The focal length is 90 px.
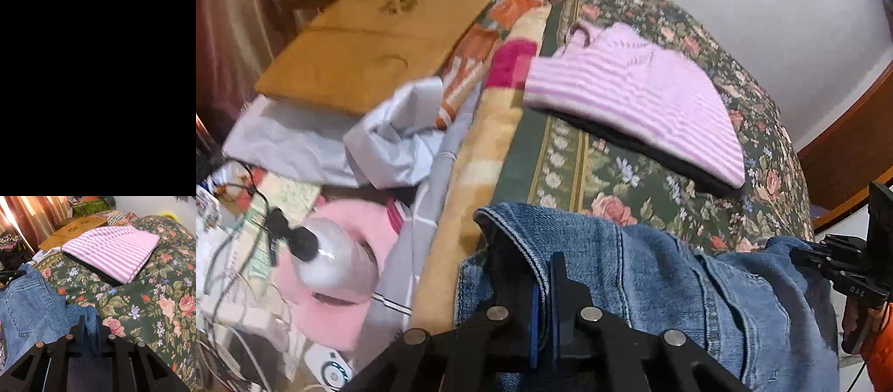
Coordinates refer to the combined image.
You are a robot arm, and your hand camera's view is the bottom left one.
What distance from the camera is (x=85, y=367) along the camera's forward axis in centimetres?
8.8

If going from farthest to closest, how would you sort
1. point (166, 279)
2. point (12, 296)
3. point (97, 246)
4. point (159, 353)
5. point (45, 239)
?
point (45, 239) > point (97, 246) > point (166, 279) > point (12, 296) > point (159, 353)

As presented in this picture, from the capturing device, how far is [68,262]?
267mm

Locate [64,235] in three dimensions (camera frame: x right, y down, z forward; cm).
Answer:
(-22.3, -41.4, 54.6)

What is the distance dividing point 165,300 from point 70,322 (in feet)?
0.652

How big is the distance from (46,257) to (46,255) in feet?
0.471

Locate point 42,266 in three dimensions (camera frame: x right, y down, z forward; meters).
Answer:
(-0.187, -0.098, 0.273)

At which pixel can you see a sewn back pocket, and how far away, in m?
(30,293), 0.163 m

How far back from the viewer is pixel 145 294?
18.5 centimetres

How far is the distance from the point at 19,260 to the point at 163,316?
132.3 cm

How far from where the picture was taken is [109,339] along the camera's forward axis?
73 mm

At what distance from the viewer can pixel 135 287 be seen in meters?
0.188

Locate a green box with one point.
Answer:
(91,206)

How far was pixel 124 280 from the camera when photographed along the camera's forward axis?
19.4 centimetres

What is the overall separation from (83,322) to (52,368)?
6.4cm

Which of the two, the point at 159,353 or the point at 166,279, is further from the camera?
the point at 166,279

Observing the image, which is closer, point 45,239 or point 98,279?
point 98,279

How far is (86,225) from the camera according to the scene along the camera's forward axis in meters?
0.570

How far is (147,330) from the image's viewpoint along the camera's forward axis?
13.0 cm

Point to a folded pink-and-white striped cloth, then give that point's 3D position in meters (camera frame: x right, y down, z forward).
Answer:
(111, 249), at (0.039, -0.123, 0.241)
